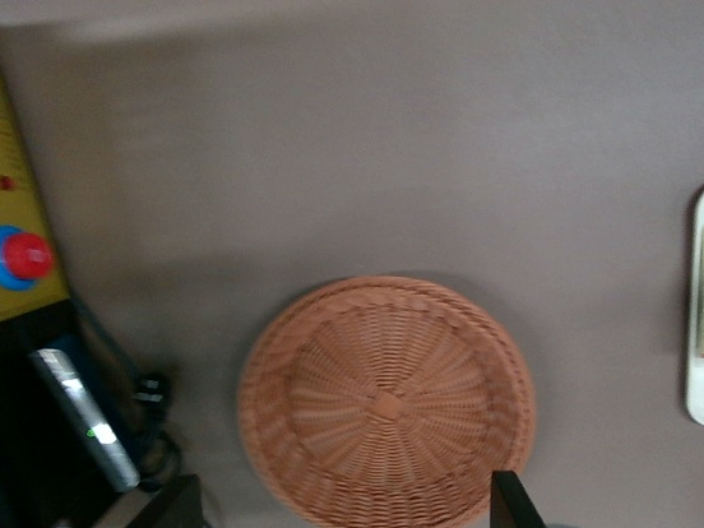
fingertip distance (the round reddish-brown basket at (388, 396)) (mm)	366
